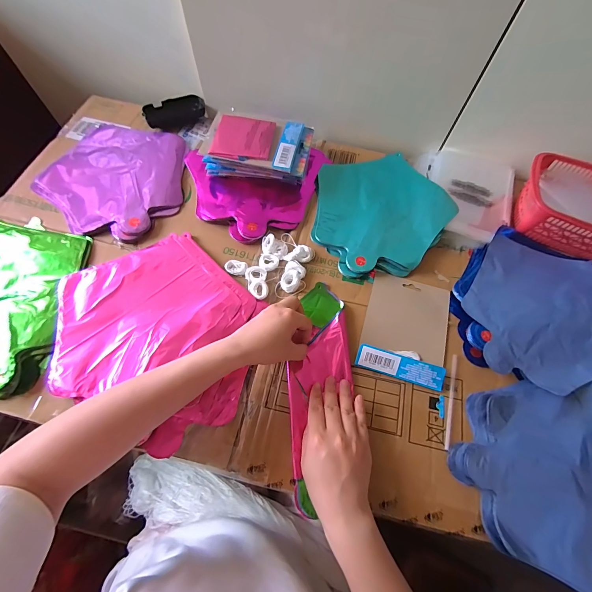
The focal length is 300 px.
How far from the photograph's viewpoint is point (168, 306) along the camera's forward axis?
1.364 feet

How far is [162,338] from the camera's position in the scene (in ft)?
1.289

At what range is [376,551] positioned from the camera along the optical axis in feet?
0.946

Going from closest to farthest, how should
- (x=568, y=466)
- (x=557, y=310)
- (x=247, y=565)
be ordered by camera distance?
(x=247, y=565) < (x=568, y=466) < (x=557, y=310)

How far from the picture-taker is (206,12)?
48.1 cm

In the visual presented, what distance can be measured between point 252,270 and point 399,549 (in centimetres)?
63.5

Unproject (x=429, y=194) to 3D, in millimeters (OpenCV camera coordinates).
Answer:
(229, -175, 520)

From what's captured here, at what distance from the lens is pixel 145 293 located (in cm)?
42.3

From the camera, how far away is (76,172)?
0.524m

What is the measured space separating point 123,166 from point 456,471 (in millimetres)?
677

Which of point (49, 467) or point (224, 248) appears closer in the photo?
point (49, 467)

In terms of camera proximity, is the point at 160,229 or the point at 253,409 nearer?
the point at 253,409

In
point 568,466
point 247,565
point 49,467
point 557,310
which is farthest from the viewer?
point 557,310

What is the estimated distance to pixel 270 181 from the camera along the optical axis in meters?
0.518

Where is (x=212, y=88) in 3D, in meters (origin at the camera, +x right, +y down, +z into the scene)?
(-0.158, -0.391, 0.568)

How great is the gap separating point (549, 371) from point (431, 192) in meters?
0.319

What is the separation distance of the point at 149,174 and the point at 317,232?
1.004 feet

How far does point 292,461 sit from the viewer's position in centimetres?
35.4

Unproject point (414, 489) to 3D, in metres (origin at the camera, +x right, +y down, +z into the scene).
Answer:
(0.138, 0.225, 0.351)

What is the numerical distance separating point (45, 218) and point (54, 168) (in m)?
0.109

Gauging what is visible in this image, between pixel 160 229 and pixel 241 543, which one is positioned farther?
pixel 160 229

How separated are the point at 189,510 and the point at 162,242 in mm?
408

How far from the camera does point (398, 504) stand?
1.133 feet
